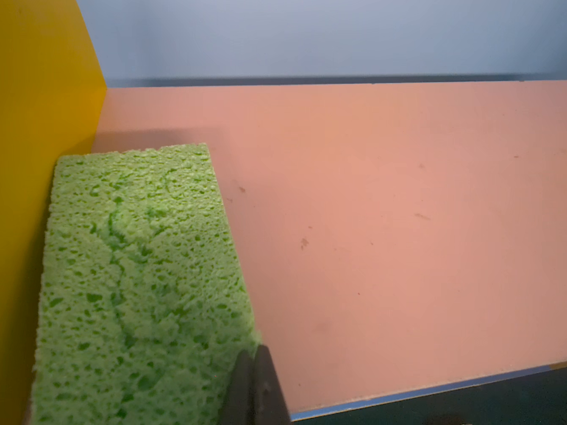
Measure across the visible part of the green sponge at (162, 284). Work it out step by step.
Real span ≈ 6.9 cm
Edges: (41, 284), (245, 284)
Span in pixels = 245 - 41 = 204 px
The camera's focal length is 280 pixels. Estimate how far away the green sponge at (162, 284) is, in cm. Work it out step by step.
Depth = focal length × real span / span in pixels = 280 × 6.9 / 204 = 9.5 cm
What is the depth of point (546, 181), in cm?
18.6
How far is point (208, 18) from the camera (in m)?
0.283
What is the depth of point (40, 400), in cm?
7.8
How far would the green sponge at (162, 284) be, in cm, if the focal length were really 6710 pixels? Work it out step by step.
Depth = focal length × real span / span in pixels = 6710 × 6.9 / 204 = 227.0 cm
